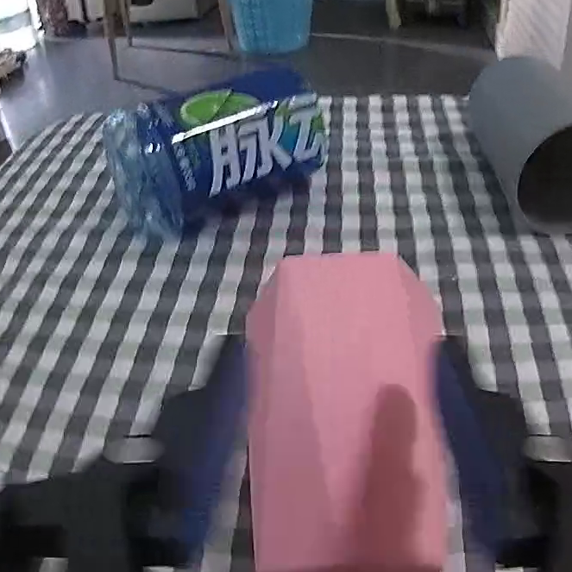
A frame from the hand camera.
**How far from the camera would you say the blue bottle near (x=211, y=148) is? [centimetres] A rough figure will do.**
Depth: 25 centimetres.

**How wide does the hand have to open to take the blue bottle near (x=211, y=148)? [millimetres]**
I'd estimate 64 millimetres.

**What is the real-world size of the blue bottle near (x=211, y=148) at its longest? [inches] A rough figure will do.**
Probably 5 inches.

